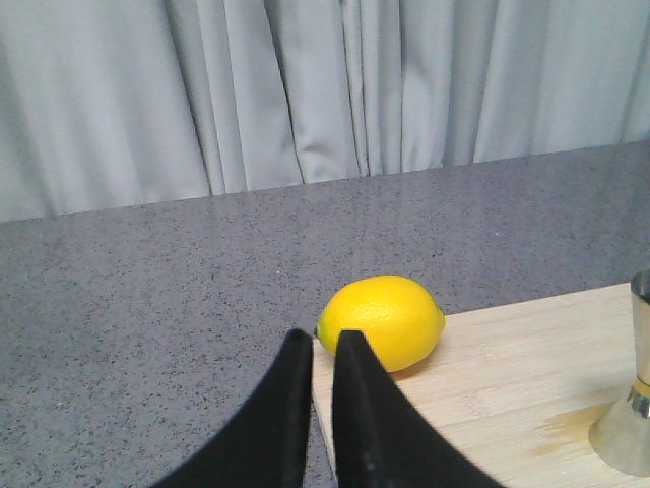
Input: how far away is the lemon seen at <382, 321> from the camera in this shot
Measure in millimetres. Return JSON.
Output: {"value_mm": 331}
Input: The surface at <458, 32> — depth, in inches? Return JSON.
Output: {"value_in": 25.5}
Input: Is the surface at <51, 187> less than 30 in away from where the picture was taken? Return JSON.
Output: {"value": true}
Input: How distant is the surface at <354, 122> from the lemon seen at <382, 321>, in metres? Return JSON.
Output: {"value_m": 0.380}
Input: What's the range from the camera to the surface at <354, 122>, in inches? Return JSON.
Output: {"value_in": 25.8}
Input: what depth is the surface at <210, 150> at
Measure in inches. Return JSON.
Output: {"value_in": 25.4}
